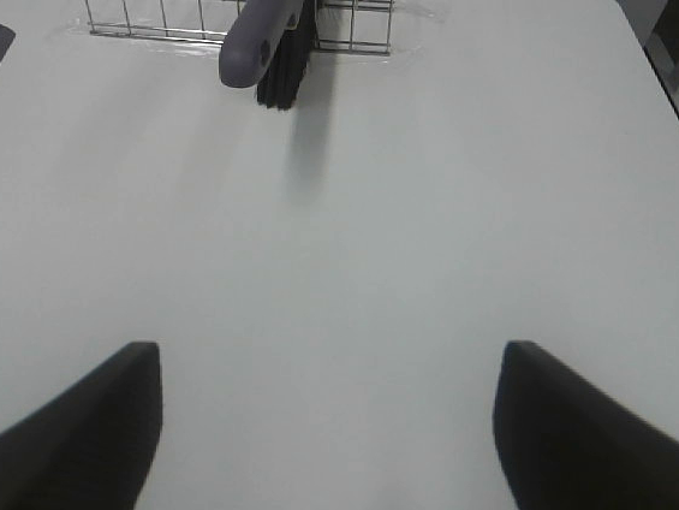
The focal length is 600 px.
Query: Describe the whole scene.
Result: A smooth, pale tabletop fills most of the view, with nothing on its middle. At the top edge there is a metal wire rack, with a dark grey rounded part and a black ridged or bristly item in front of it. Two dark, blurry gripper fingers reach in from the bottom corners.
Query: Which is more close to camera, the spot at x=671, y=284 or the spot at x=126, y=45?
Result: spot at x=671, y=284
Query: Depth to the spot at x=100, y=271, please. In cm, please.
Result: 40.9
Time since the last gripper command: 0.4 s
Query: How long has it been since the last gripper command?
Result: 0.4 s
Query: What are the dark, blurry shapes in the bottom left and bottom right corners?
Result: They are the fingers of the gripper that carries the camera.
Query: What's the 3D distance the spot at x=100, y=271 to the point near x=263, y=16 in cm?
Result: 20.6
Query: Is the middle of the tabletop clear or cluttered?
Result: Clear
